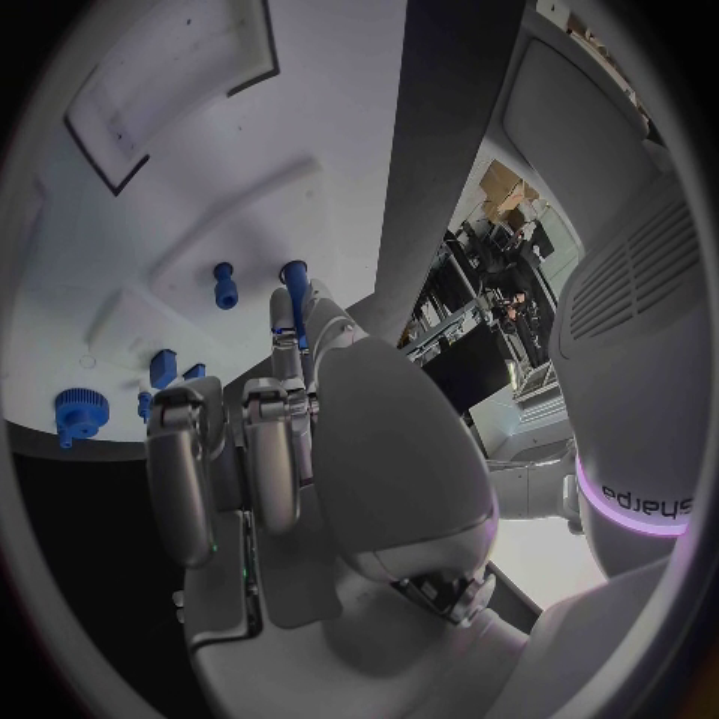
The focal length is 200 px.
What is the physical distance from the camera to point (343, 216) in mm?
130

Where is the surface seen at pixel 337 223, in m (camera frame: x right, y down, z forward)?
(-0.012, -0.078, 0.133)

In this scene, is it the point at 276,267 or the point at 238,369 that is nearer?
the point at 276,267

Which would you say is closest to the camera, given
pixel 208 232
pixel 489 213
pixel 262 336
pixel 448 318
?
pixel 208 232

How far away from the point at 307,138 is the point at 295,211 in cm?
3.7

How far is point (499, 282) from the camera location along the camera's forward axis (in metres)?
2.17

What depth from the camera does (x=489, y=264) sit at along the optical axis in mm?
2036

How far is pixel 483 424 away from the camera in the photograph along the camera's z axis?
271.0cm

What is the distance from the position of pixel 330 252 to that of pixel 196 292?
0.332 feet

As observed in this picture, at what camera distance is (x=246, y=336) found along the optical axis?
175mm

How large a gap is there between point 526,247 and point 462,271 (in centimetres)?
158.4

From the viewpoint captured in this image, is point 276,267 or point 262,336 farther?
point 262,336

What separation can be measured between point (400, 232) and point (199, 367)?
22.1 cm

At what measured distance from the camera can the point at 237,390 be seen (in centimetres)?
26.6

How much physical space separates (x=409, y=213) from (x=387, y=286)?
0.11 metres

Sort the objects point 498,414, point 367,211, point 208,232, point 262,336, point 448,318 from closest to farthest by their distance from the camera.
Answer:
point 208,232
point 367,211
point 262,336
point 448,318
point 498,414

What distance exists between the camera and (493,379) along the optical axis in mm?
1104

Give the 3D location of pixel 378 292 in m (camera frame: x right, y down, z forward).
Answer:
(0.033, -0.073, 0.270)

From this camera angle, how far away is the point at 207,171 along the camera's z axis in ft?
0.20

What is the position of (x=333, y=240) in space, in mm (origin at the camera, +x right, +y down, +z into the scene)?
(-16, -73, 143)

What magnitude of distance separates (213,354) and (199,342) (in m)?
0.03

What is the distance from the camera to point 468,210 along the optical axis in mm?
1717
